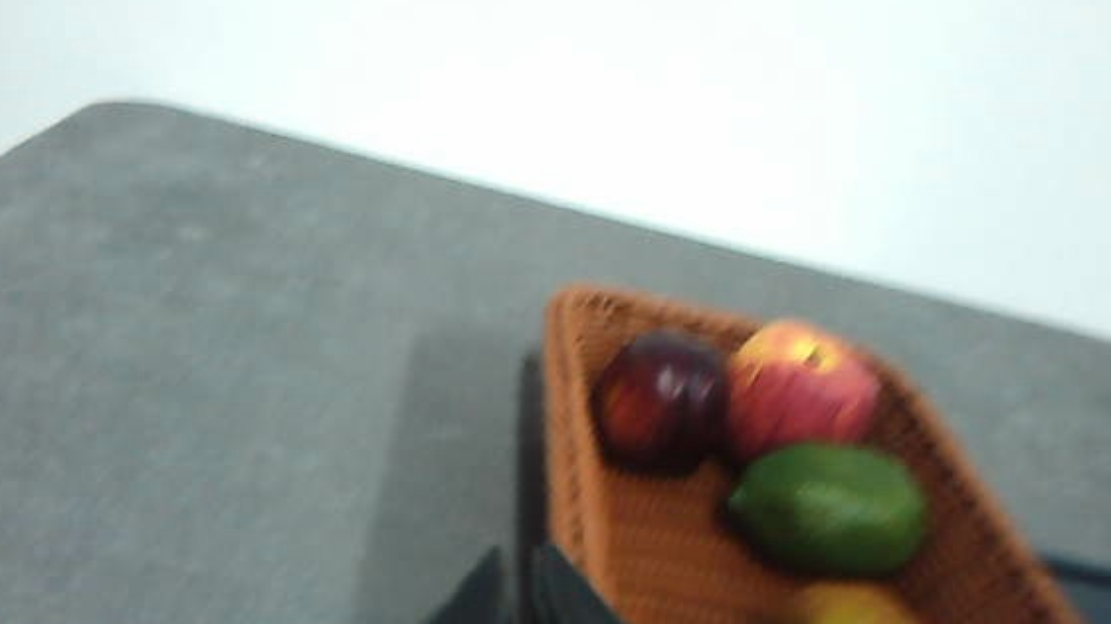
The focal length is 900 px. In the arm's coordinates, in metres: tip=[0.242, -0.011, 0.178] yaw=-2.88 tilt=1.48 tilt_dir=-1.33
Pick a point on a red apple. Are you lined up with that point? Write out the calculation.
Red apple: pixel (801, 387)
Where the gripper would land if it went straight down: below the image
Gap right in the image ~ 0.144 m
Gap up in the image ~ 0.261 m
Image right, in the arm's axes = (cos(yaw), sin(yaw)) = (cos(-2.88), sin(-2.88)) = (-0.966, -0.259)
Image up, in the arm's axes = (-sin(yaw), cos(yaw)) = (0.259, -0.966)
Move = gap right * image right + gap up * image up = 0.144 * (-0.966, -0.259) + 0.261 * (0.259, -0.966) = (-0.072, -0.289) m
Goal = tip + move = (0.242, -0.011) + (-0.072, -0.289) = (0.170, -0.300) m
Distance to move = sqrt((-0.072)**2 + (-0.289)**2) = 0.298 m
Lined up (within 0.02 m)? 0.298 >= 0.02, so no
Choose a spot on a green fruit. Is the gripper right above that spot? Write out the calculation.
Green fruit: pixel (826, 508)
Where the gripper would land if it went straight down: below the image
Gap right in the image ~ 0.148 m
Gap up in the image ~ 0.204 m
Image right, in the arm's axes = (cos(yaw), sin(yaw)) = (cos(-2.88), sin(-2.88)) = (-0.966, -0.259)
Image up, in the arm's axes = (-sin(yaw), cos(yaw)) = (0.259, -0.966)
Move = gap right * image right + gap up * image up = 0.148 * (-0.966, -0.259) + 0.204 * (0.259, -0.966) = (-0.090, -0.235) m
Goal = tip + move = (0.242, -0.011) + (-0.090, -0.235) = (0.152, -0.246) m
Distance to move = sqrt((-0.090)**2 + (-0.235)**2) = 0.252 m
Lined up (within 0.02 m)? 0.252 >= 0.02, so no
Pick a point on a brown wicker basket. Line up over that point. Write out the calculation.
Brown wicker basket: pixel (658, 563)
Where the gripper would land if it went straight down: below the image
Gap right in the image ~ 0.089 m
Gap up in the image ~ 0.200 m
Image right, in the arm's axes = (cos(yaw), sin(yaw)) = (cos(-2.88), sin(-2.88)) = (-0.966, -0.259)
Image up, in the arm's axes = (-sin(yaw), cos(yaw)) = (0.259, -0.966)
Move = gap right * image right + gap up * image up = 0.089 * (-0.966, -0.259) + 0.200 * (0.259, -0.966) = (-0.034, -0.216) m
Goal = tip + move = (0.242, -0.011) + (-0.034, -0.216) = (0.208, -0.227) m
Distance to move = sqrt((-0.034)**2 + (-0.216)**2) = 0.219 m
Already lined up (within 0.02 m)? 0.219 >= 0.02, so no
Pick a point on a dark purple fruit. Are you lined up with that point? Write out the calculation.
Dark purple fruit: pixel (662, 401)
Where the gripper would land if it went straight down: below the image
Gap right in the image ~ 0.082 m
Gap up in the image ~ 0.249 m
Image right, in the arm's axes = (cos(yaw), sin(yaw)) = (cos(-2.88), sin(-2.88)) = (-0.966, -0.259)
Image up, in the arm's axes = (-sin(yaw), cos(yaw)) = (0.259, -0.966)
Move = gap right * image right + gap up * image up = 0.082 * (-0.966, -0.259) + 0.249 * (0.259, -0.966) = (-0.015, -0.262) m
Goal = tip + move = (0.242, -0.011) + (-0.015, -0.262) = (0.227, -0.273) m
Distance to move = sqrt((-0.015)**2 + (-0.262)**2) = 0.262 m
Lined up (within 0.02 m)? 0.262 >= 0.02, so no
